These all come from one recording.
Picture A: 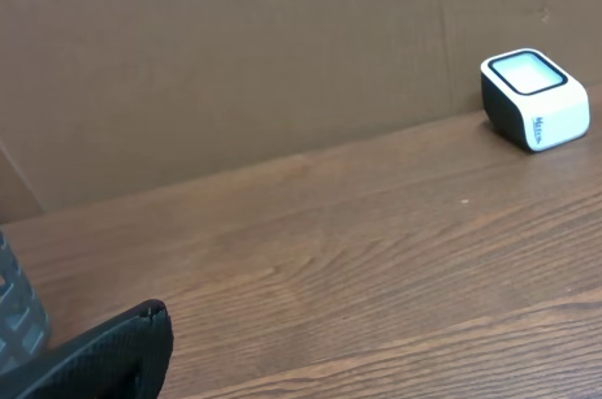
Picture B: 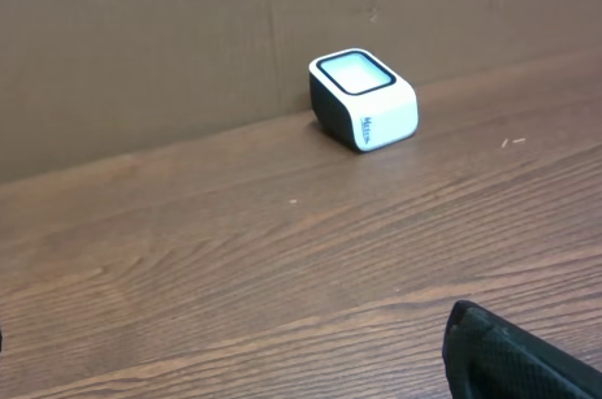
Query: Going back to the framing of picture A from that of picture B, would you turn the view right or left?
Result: left
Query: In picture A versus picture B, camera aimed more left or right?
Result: left
